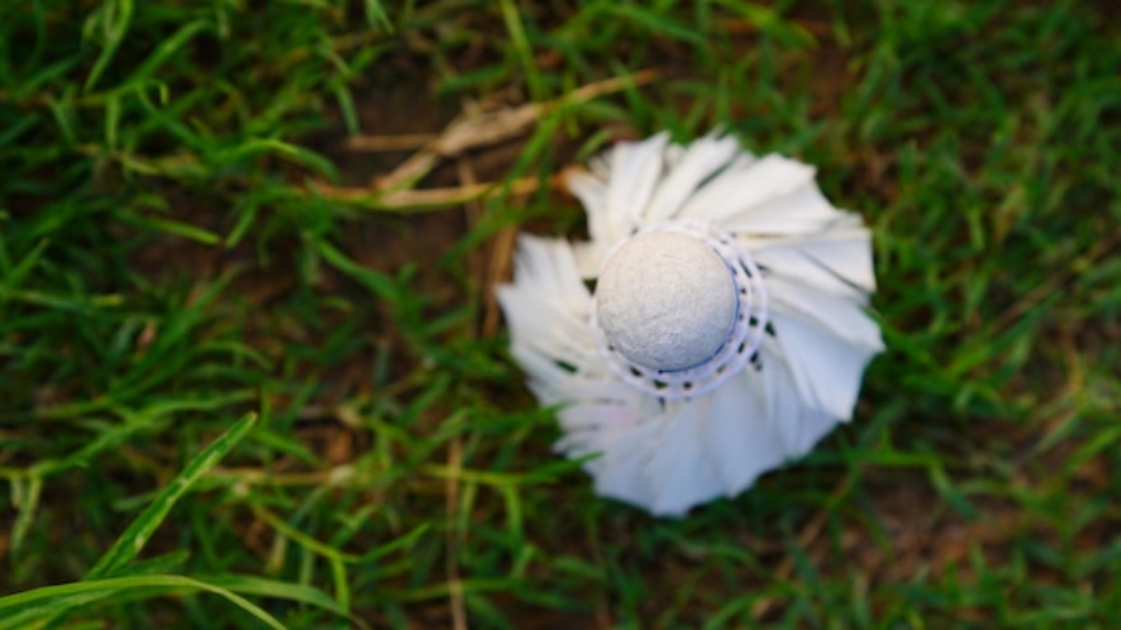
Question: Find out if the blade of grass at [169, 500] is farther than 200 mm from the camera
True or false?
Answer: True

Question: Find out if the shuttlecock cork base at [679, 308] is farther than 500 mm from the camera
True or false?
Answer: False

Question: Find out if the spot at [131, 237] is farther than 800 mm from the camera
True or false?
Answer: False

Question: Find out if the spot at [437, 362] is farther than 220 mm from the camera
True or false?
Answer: True

